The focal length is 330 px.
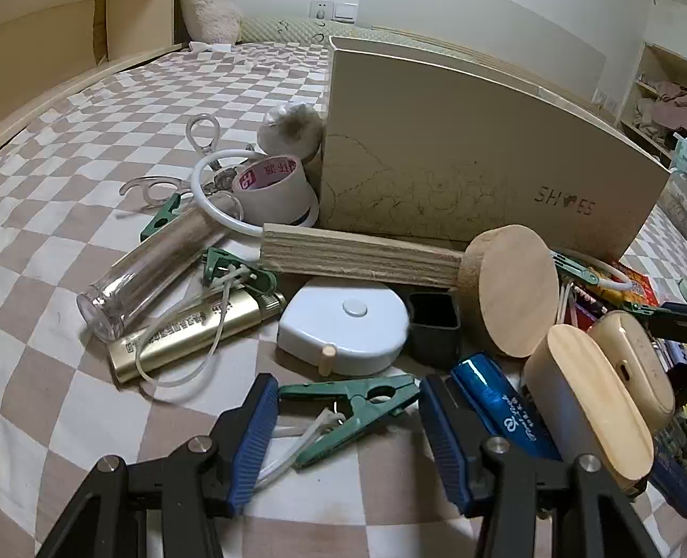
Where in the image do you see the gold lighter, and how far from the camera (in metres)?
(190, 334), 0.116 metres

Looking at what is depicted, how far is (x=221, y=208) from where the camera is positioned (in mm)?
170

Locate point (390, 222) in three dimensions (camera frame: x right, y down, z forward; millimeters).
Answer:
(31, -37, 211)

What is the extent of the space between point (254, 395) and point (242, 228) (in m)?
0.090

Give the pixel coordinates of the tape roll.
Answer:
(274, 184)

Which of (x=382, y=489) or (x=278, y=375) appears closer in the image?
(x=382, y=489)

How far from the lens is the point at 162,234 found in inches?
5.48

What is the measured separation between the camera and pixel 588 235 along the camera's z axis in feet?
0.724

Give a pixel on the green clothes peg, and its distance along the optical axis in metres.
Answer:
(375, 418), 0.103 metres

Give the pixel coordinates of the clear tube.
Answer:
(158,281)

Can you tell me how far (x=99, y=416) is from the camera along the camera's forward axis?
0.088m

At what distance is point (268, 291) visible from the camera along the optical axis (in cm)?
13.6

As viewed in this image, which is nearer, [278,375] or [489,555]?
[489,555]

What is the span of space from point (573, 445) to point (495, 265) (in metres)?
0.088

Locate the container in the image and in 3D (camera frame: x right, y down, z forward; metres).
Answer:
(455, 169), at (0.068, -0.067, 0.183)

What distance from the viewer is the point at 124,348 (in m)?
0.104

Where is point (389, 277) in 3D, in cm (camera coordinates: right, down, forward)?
(2.1, -0.1, 15.0)

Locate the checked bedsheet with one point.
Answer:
(31, 402)

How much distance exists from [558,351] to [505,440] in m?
0.071

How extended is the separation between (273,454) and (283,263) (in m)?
0.077

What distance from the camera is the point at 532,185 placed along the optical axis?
189 mm

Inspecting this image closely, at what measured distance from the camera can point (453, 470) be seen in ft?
0.232

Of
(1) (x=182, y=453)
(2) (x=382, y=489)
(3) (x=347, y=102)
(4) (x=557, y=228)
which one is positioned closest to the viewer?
(1) (x=182, y=453)
